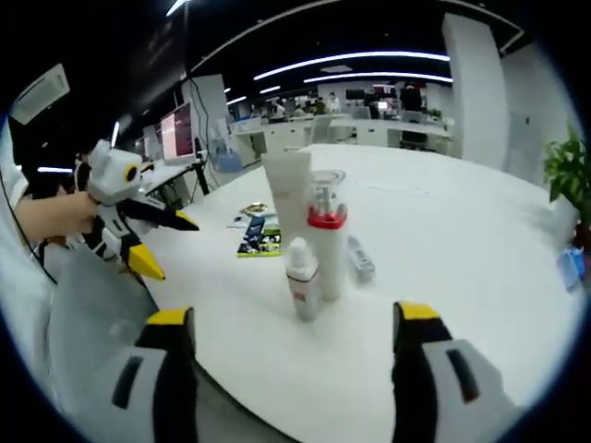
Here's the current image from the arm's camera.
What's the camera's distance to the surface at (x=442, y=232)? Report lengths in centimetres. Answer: 30.9 centimetres
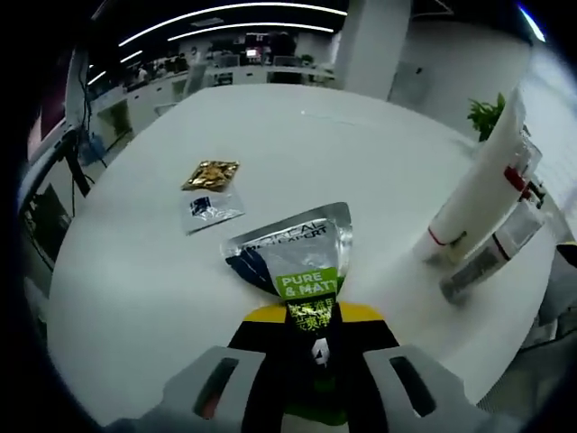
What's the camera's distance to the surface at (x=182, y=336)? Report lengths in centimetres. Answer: 10.0 centimetres
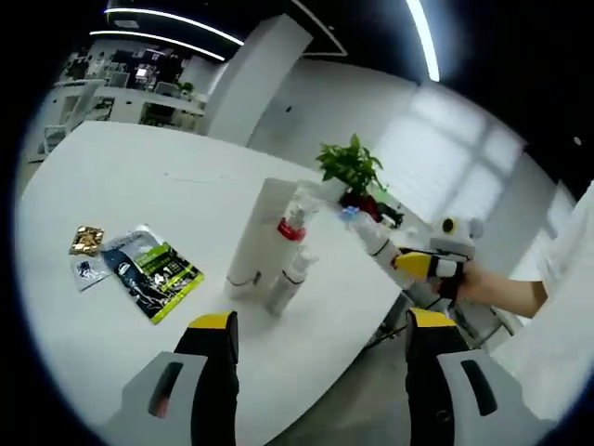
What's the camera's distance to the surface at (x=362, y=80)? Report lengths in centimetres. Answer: 221.4 centimetres
